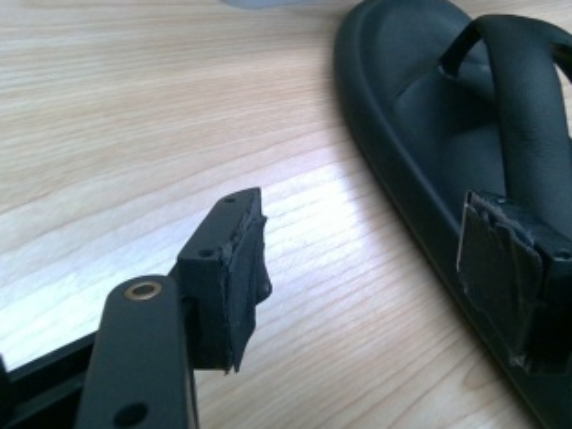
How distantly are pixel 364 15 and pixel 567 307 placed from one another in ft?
0.59

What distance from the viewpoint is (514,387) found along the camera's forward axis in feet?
0.51

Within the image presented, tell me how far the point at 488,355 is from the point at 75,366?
0.15 metres

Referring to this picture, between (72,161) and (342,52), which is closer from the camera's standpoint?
(72,161)

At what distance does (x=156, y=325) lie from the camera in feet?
0.20

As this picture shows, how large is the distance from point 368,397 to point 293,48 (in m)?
0.17

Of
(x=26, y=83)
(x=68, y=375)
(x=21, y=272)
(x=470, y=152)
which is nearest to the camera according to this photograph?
(x=68, y=375)

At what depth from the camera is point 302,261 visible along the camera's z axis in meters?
0.16

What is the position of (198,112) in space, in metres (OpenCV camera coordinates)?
(-0.038, -0.045, 0.177)

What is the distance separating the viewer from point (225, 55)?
7.65 inches

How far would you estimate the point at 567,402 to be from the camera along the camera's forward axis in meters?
0.13

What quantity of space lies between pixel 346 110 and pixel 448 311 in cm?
10.2

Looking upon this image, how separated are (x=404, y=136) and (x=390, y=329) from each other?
0.08 meters

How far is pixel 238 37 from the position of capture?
0.659 ft

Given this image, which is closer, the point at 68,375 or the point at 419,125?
the point at 68,375

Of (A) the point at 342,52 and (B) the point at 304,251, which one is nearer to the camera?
(B) the point at 304,251

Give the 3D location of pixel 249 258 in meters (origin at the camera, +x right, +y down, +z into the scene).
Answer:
(-0.008, 0.010, 0.091)

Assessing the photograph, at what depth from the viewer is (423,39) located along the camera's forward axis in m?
0.21

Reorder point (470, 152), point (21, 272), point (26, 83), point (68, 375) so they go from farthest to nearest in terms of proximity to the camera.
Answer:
point (470, 152) > point (26, 83) > point (21, 272) > point (68, 375)

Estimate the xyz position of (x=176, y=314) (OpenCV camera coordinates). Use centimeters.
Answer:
(-1.7, 1.6, 6.5)

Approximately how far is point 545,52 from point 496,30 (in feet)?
0.08

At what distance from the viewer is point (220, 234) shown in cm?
8.2

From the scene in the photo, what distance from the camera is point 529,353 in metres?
0.07
